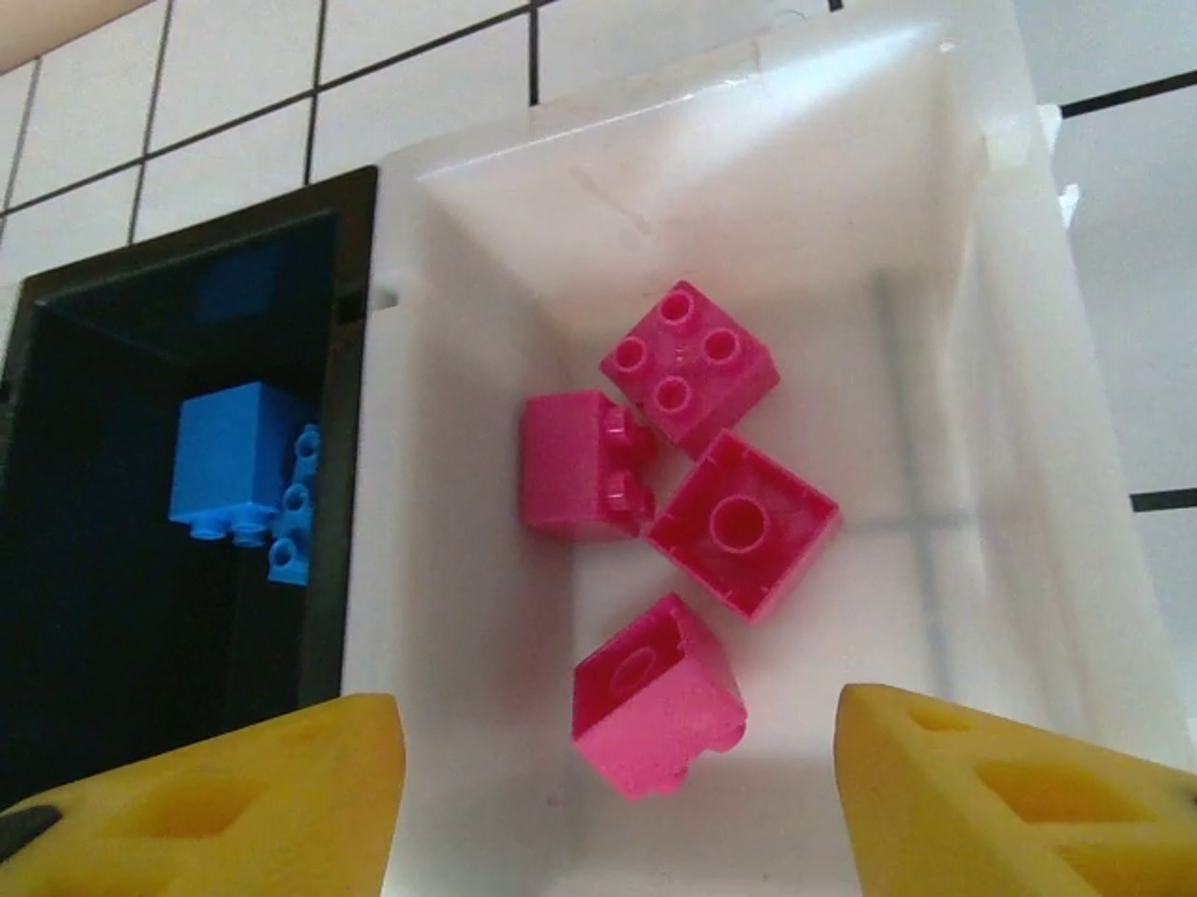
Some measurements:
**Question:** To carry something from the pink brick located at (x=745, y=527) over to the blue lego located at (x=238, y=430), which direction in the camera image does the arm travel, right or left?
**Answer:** left

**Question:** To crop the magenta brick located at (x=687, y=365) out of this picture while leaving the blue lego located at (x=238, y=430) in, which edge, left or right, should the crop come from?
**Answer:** right

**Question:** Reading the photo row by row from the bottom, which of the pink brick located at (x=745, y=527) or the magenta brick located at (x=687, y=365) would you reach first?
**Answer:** the pink brick

